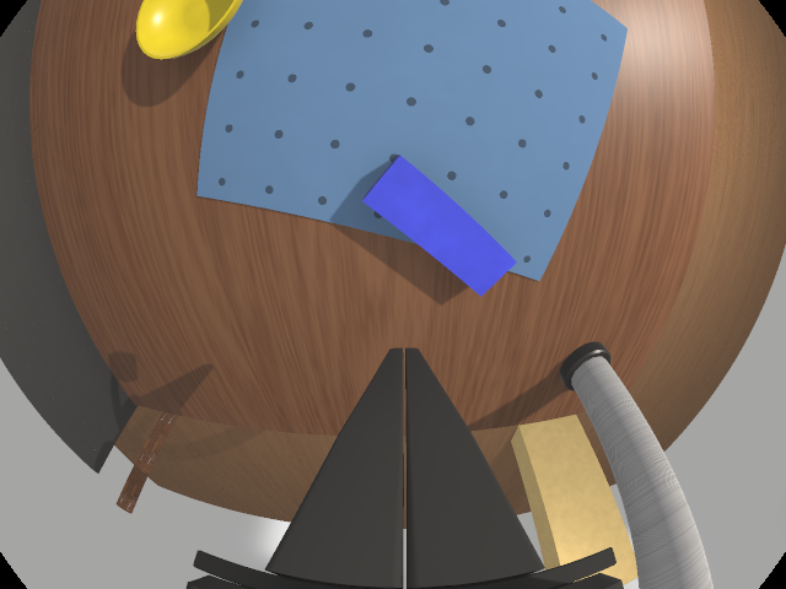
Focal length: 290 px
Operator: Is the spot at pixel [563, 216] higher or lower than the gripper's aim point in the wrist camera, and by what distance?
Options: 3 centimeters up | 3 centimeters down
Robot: 3 centimeters up
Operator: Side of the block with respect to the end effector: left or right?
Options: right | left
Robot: right
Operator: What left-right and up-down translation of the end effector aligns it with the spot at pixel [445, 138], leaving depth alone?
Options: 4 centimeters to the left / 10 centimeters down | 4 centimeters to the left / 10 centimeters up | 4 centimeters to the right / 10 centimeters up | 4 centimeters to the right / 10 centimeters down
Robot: 4 centimeters to the right / 10 centimeters up
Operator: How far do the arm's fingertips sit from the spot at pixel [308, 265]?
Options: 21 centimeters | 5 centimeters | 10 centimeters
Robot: 21 centimeters
